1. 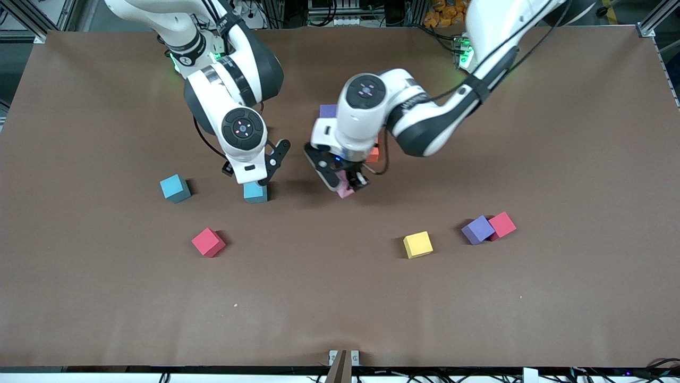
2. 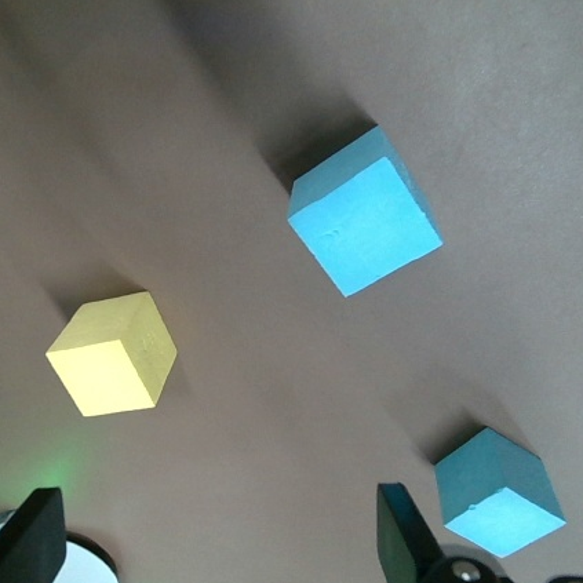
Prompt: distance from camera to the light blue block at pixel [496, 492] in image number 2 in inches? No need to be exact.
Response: Looks like 15 inches.

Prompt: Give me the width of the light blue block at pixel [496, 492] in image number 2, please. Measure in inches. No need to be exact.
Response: I'd say 4 inches.

